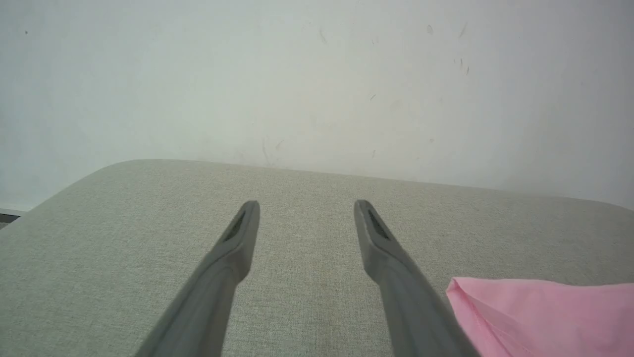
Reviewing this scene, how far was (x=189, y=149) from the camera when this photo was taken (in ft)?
2.024

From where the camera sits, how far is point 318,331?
7.44 inches

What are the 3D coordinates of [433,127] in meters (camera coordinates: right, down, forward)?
(0.266, -0.101, 0.557)

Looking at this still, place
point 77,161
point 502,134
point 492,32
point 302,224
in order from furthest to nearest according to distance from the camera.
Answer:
point 77,161 > point 502,134 > point 492,32 > point 302,224

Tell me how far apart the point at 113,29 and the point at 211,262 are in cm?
65.7

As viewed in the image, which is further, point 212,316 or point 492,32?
point 492,32

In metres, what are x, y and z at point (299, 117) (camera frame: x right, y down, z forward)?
(-0.039, -0.124, 0.562)

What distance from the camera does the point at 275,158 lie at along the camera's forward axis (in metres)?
0.617

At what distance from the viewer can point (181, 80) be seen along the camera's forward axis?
532 millimetres

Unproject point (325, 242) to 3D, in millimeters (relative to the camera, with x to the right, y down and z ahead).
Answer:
(9, 79, 273)

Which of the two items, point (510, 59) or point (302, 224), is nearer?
point (302, 224)

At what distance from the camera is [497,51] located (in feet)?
1.545

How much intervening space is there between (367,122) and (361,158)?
0.306 feet

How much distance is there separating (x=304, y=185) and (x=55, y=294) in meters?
0.301

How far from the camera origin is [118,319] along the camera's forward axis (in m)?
0.188

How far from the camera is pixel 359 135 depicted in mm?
576

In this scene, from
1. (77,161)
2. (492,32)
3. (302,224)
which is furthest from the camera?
(77,161)

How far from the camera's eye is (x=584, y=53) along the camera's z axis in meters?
0.461

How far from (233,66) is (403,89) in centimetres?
36.4

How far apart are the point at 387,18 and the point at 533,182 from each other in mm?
560

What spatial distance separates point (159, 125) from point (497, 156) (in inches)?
32.53

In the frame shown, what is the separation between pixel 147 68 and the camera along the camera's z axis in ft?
1.717

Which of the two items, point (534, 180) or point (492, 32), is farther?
point (534, 180)
